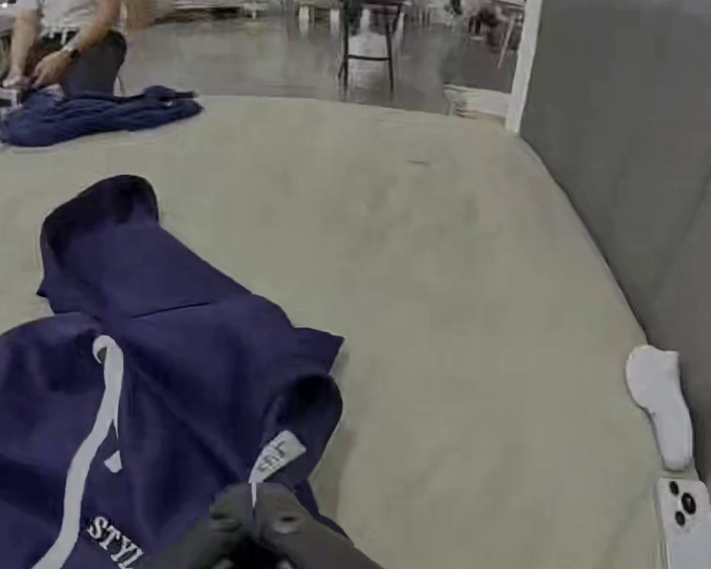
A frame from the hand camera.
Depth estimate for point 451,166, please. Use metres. ~0.727m.
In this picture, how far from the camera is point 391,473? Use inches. ~11.7in.
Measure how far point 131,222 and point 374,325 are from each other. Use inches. ~11.8in.
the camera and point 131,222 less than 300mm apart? No.
